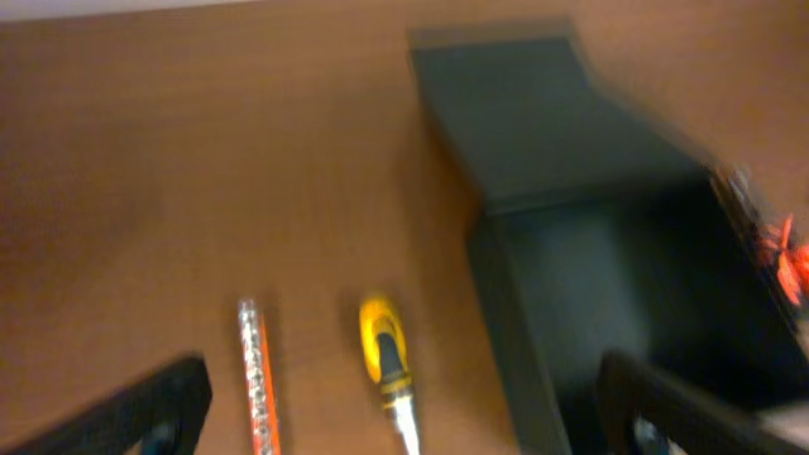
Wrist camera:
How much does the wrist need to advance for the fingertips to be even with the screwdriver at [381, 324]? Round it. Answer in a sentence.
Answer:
The screwdriver at [381, 324] lies ahead of the gripper tips, along the gripper axis, by 0.18m.
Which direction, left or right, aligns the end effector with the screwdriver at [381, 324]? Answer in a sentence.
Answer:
In the photo, the screwdriver at [381, 324] is found to the left of the gripper.
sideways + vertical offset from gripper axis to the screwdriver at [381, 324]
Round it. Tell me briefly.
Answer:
Move 0.02m left and 0.13m down.
